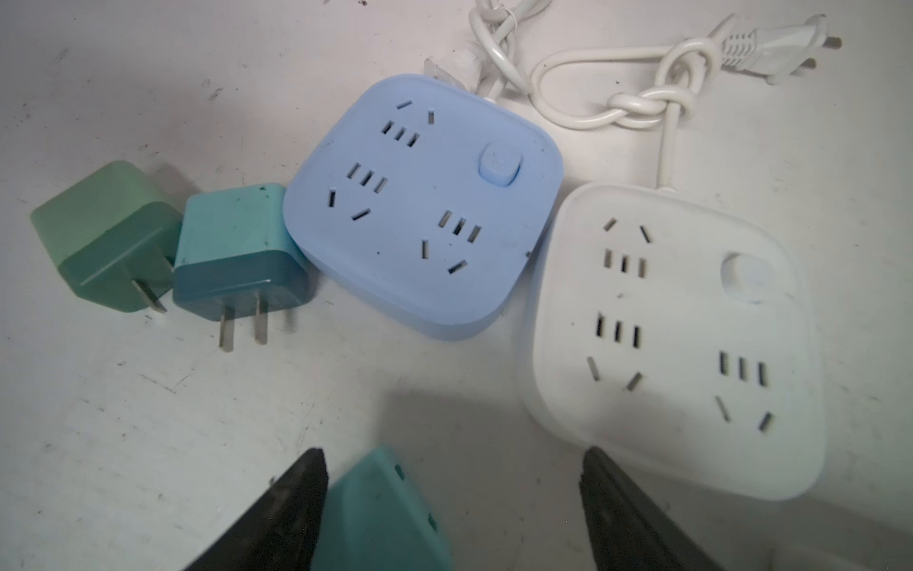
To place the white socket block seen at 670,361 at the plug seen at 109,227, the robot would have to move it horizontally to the left in the image.
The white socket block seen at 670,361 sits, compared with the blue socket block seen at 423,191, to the right in the photo.
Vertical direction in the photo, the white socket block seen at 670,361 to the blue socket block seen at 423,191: up.
